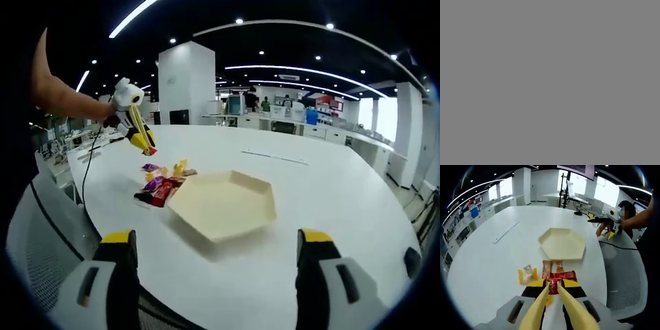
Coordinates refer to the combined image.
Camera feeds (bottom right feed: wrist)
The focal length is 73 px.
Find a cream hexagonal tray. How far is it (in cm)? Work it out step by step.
Position in the image: (562, 243)
Edges: (540, 243), (585, 243)
Apparent span = 585 - 540 = 45 px
True span: about 20.7 cm
Depth = focal length * true span / apparent span = 73 * 20.7 / 45 = 33.6 cm
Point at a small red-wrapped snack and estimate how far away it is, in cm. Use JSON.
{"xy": [553, 286], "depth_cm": 10.5}
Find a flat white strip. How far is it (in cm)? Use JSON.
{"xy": [505, 232], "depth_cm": 39.4}
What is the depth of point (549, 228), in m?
0.367
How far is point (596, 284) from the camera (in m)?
0.211
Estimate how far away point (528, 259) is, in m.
0.272
